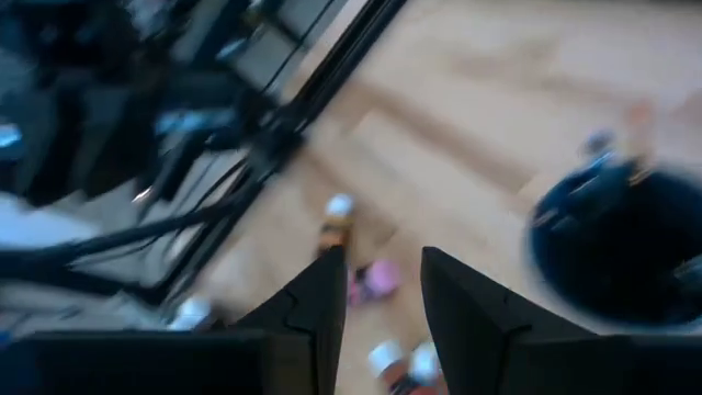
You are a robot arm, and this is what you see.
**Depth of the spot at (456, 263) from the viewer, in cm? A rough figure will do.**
9 cm

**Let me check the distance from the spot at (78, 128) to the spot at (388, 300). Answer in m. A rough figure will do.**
0.31 m

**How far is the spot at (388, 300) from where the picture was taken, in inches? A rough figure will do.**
15 in

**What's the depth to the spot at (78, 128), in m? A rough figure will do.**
0.21 m

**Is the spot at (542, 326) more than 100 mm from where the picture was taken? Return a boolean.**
false

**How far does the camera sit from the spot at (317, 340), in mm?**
62 mm

